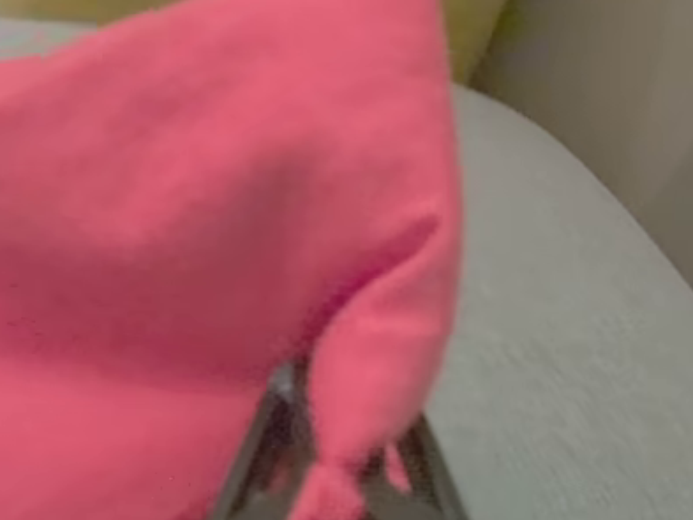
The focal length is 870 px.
how about the surface at (625, 482), is it farther than 12 centimetres from the camera
a: No
b: Yes
b
Need depth of the surface at (558, 304) from the camera.
a: 15.7 centimetres
b: 29.4 centimetres
b
I'm checking: the surface at (533, 92) further than 88 centimetres from the camera?
a: Yes
b: No
b
the surface at (570, 25) or the surface at (609, 298) nearer to camera
a: the surface at (570, 25)
b: the surface at (609, 298)
b
